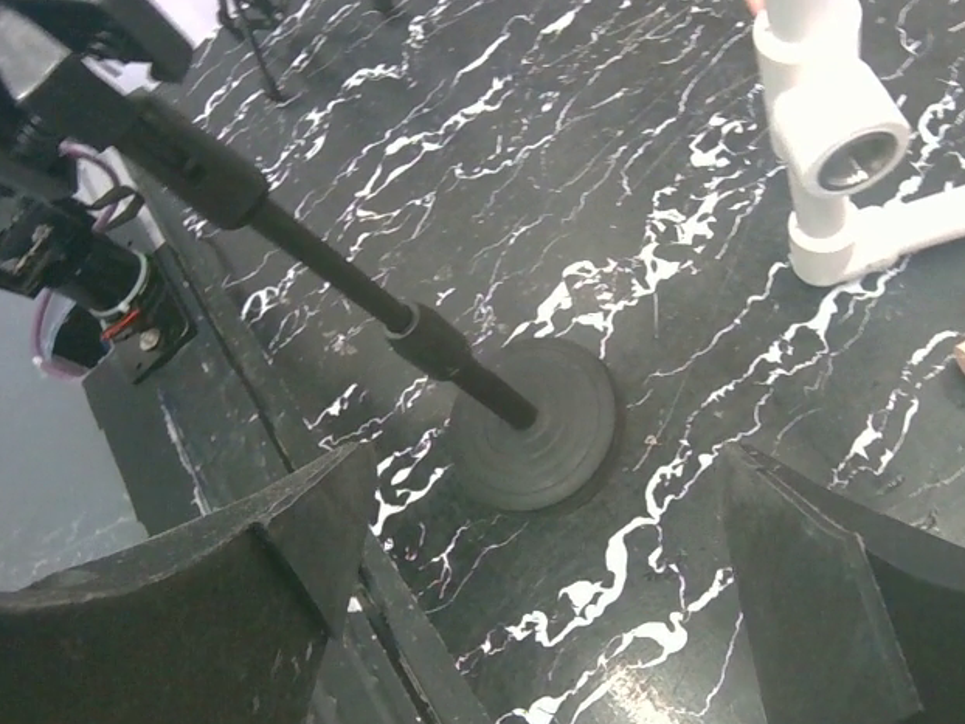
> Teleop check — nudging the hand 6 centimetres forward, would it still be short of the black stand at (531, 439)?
Yes.
